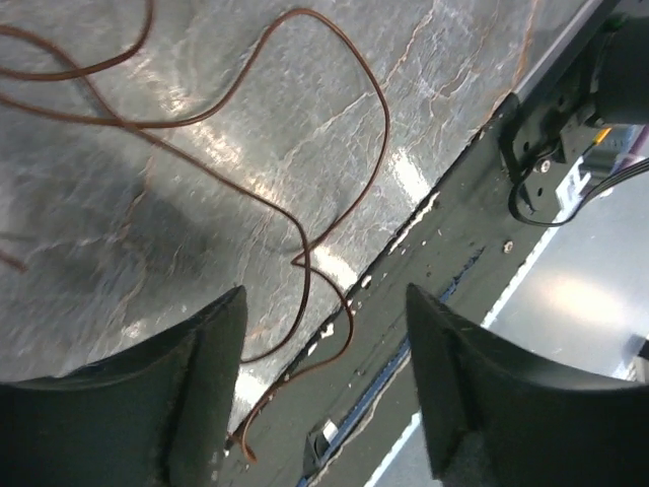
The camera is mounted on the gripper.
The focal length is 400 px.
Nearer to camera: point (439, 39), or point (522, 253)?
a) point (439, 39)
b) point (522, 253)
a) point (439, 39)
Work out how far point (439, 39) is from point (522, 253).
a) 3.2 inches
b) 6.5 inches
b) 6.5 inches
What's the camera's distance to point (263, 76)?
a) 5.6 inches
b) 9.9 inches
a) 5.6 inches
